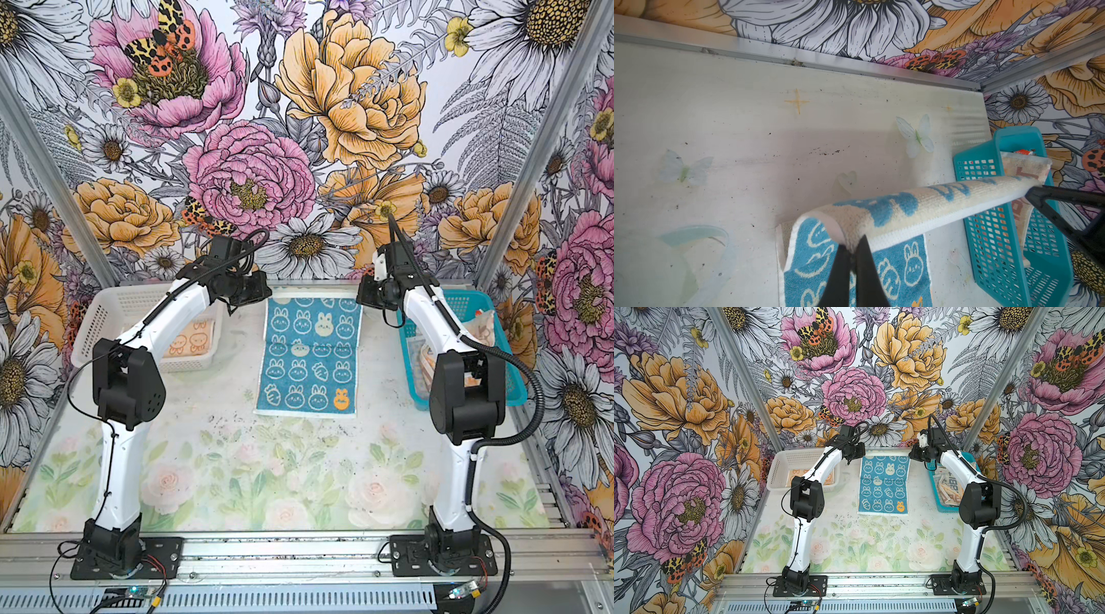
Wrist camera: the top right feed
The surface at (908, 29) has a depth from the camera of 28.4 cm.
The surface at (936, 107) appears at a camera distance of 41.6 cm.
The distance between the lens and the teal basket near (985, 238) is 35.5 cm.
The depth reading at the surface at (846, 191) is 27.1 cm.
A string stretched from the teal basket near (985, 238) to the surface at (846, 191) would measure 31.5 cm.
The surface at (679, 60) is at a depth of 19.5 cm.
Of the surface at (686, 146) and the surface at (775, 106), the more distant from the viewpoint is the surface at (775, 106).
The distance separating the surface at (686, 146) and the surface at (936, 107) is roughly 45.4 cm.
